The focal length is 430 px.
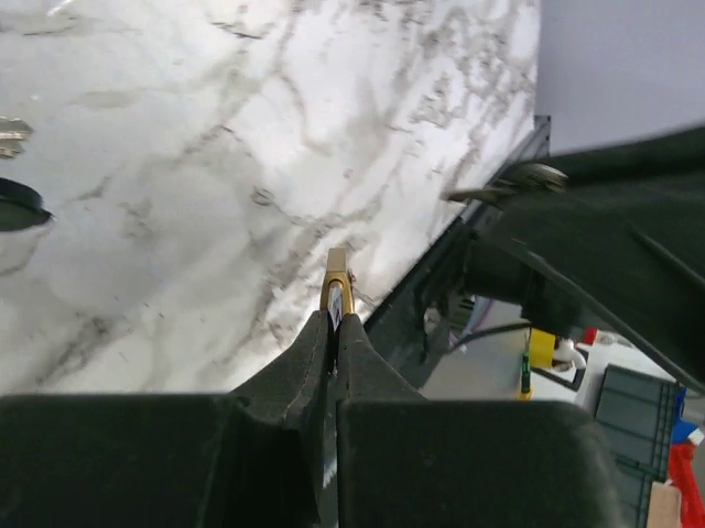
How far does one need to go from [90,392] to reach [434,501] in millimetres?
164

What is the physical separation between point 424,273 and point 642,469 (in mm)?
2326

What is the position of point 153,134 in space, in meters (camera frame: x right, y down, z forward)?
(-0.073, -0.048, 0.154)

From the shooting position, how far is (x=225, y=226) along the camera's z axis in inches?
7.45

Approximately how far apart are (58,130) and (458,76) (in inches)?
12.22

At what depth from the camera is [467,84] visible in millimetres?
372

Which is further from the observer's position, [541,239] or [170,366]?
[170,366]

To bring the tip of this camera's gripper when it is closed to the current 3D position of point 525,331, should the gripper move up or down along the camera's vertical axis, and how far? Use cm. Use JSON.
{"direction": "down", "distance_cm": 10.1}

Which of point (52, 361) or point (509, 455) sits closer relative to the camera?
point (509, 455)

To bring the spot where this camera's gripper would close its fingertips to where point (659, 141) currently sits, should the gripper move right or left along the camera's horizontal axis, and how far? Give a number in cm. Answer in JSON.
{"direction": "right", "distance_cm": 9.1}

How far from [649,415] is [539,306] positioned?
7.945ft

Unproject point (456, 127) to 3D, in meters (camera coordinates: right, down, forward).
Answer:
(0.088, -0.124, 0.373)

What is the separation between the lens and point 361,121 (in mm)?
256

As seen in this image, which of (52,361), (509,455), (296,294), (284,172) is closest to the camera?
(509,455)

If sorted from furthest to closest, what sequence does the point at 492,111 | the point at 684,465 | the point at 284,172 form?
the point at 684,465 > the point at 492,111 > the point at 284,172

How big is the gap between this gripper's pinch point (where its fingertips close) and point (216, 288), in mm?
71

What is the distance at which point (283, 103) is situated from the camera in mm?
202

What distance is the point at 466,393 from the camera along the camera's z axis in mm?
565

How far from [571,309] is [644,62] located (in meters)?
0.364

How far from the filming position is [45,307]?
0.136 meters

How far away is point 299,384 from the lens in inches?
3.38

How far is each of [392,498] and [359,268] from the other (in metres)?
0.261

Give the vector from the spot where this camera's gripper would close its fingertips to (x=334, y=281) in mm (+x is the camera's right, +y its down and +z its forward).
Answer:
(-1, -14, 8)

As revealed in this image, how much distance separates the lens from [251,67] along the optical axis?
183 millimetres

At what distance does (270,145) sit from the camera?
201mm

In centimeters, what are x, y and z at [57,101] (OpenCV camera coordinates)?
(-8.9, -5.0, 12.8)

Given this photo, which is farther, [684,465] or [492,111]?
[684,465]
